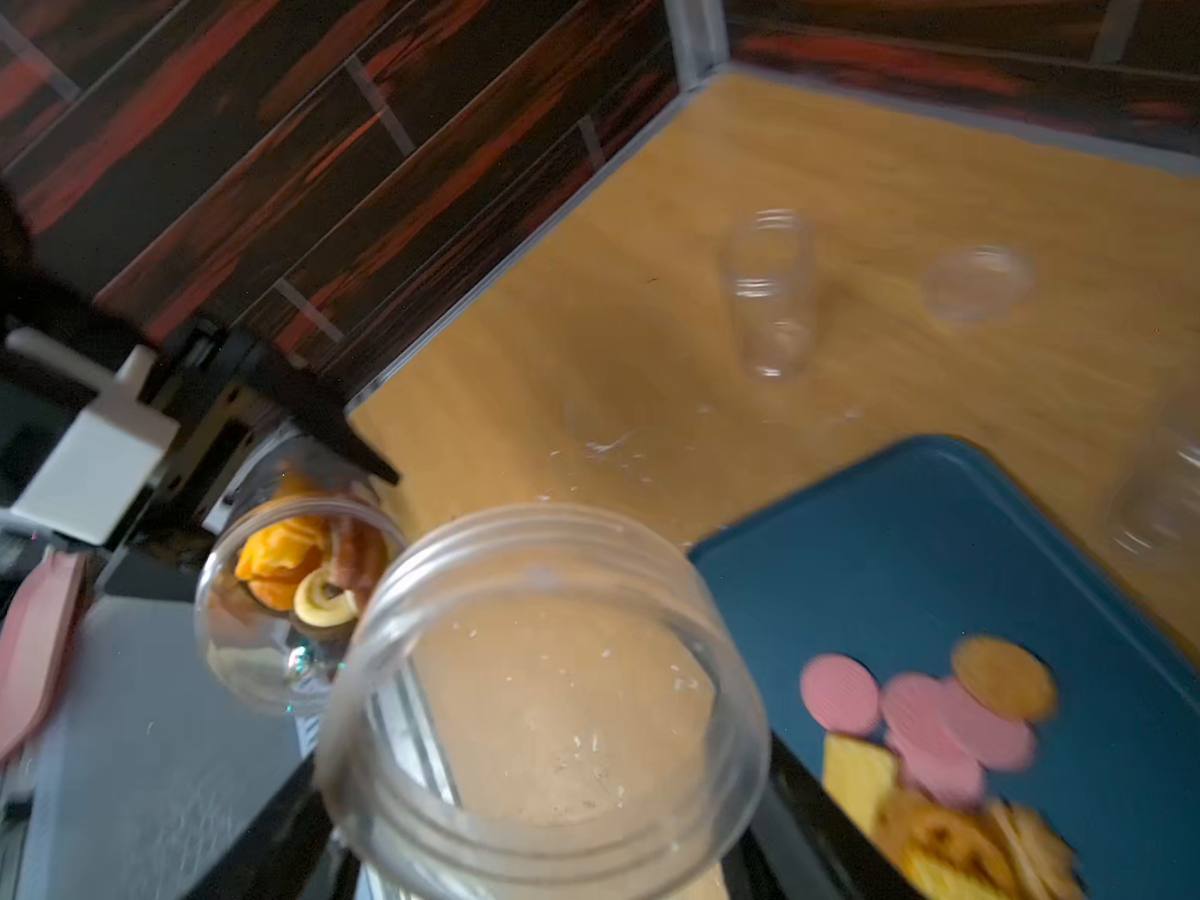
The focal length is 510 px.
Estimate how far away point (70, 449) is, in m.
0.13
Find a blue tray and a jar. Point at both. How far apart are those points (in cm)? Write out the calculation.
Blue tray: at (907, 556), depth ≈ 33.9 cm
Jar: at (543, 743), depth ≈ 7.2 cm
Difference in the image plane ≈ 24.9 cm
Depth difference = 33.9 − 7.2 = 26.7 cm
Total distance = √(difference in the image plane² + depth difference²) = √(24.9² + 26.7²) = 36.5 cm
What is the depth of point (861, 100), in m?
0.55
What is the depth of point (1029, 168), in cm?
43.1
